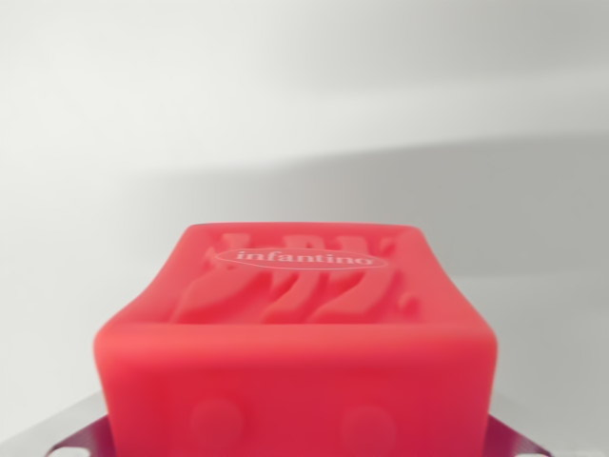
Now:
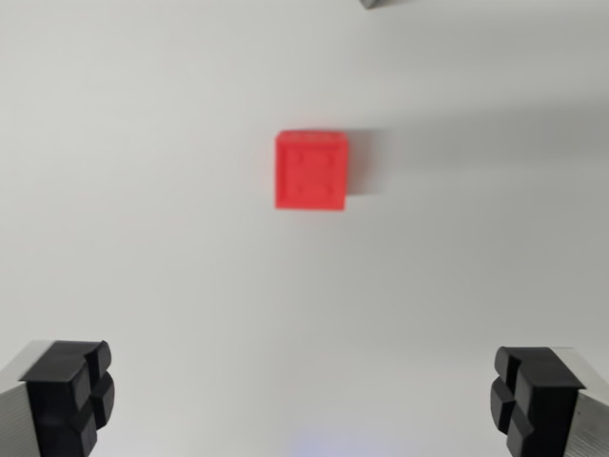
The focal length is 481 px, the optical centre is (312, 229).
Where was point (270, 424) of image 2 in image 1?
out of view
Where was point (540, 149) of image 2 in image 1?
out of view
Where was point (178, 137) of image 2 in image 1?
[27, 183]
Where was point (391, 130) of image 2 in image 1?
[464, 165]
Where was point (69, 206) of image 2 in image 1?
out of view
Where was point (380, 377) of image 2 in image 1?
out of view
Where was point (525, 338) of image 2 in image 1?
out of view
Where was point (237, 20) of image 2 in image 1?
out of view
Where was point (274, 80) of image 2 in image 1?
[219, 63]
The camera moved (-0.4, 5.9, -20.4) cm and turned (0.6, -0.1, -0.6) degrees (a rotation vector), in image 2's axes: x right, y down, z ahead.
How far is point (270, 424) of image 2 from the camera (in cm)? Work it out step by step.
Same point in image 1: out of view, so can't triangulate
Depth ≈ 48.1 cm
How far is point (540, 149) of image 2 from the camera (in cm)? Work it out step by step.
Same point in image 1: out of view, so can't triangulate
Depth ≈ 40.1 cm
